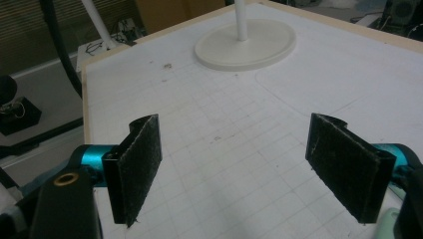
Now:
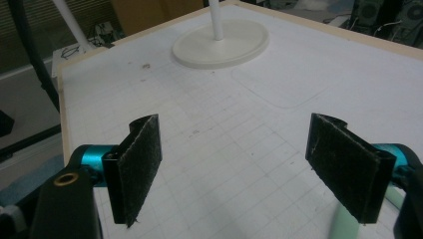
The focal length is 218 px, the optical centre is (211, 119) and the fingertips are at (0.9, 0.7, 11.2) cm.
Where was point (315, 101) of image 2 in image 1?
[348, 110]
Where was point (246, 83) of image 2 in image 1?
[271, 87]
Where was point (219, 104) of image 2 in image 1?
[243, 109]
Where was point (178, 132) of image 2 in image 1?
[198, 138]
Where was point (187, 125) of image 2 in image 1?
[208, 131]
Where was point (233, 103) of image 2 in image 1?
[257, 109]
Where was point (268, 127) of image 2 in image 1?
[295, 138]
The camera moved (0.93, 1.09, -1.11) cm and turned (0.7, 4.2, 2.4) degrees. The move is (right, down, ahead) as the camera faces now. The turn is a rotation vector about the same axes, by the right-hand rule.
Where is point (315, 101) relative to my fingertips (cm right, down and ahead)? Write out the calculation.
In image 1: (348, 110)
Lens distortion: small, but the shift is too small to rely on once the turn is undone
Depth by eye ≈ 29.8 cm
Right of the camera ≈ 14.4 cm
Down from the camera ≈ -2.5 cm
From the fingertips = (right, down, depth) − fingertips = (14.4, -2.5, 29.8) − (0.9, 0.7, 11.2) = (13.5, -3.2, 18.6) cm
Between the fingers? no
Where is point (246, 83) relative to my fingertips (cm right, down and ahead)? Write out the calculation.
In image 1: (271, 87)
Lens distortion: small
Corrected for the turn = (271, 87) rotated by (-0.7, -4.2, -2.4) degrees = (253, 88)
Parallax in x = 253 − 246 = 7 px, too small to triangulate
Depth by eye ≈ 35.4 cm
Right of the camera = (x − centre x) × depth ÷ focal length = (246 − 211) × 35.4 ÷ 218 = 5.7 cm
Down from the camera = (y − centre y) × depth ÷ focal length = (83 − 119) × 35.4 ÷ 218 = -5.8 cm
From the fingertips = (right, down, depth) − fingertips = (5.7, -5.8, 35.4) − (0.9, 0.7, 11.2) = (4.8, -6.5, 24.2) cm
Between the fingers? no
